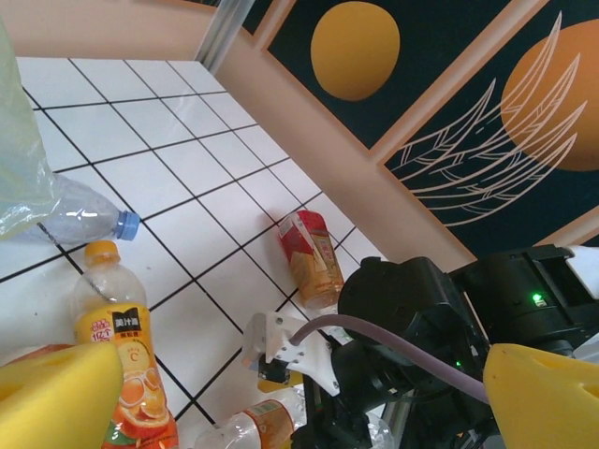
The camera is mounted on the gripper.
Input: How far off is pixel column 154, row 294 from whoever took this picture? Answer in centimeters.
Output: approximately 41.1 centimetres
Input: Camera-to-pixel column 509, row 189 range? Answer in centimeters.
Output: approximately 67.7 centimetres
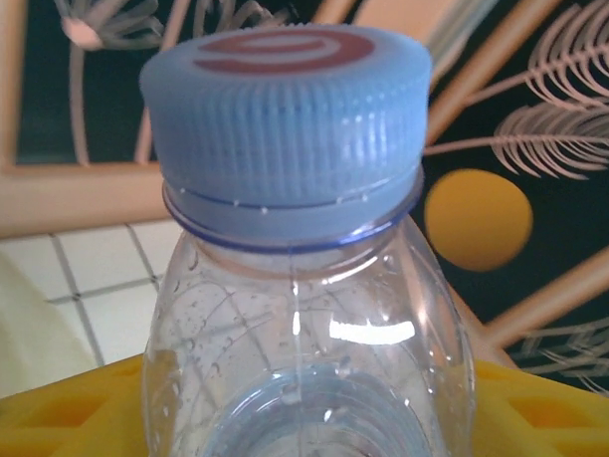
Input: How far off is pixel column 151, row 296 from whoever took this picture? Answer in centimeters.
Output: approximately 52.8 centimetres
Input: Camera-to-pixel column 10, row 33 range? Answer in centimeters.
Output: approximately 32.1 centimetres
